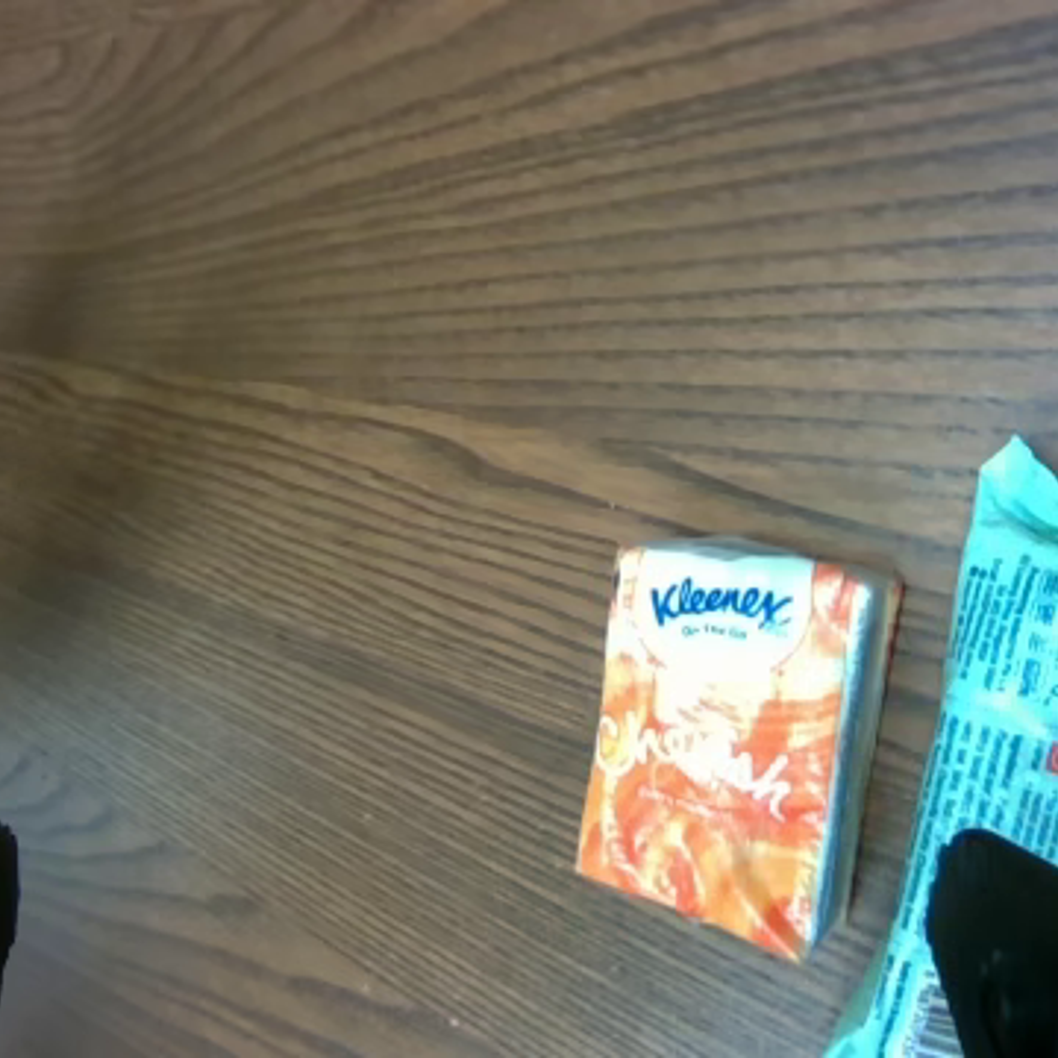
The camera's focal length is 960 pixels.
I'd like the real length of the orange Kleenex pack, please. Reply in plain English.
=> 7.5 cm, roughly.
is the orange Kleenex pack thinner than 3 cm across
Yes or no?
=> No.
What's the z-distance of the orange Kleenex pack from the camera? Reply in plain English.
=> Roughly 17.9 cm.
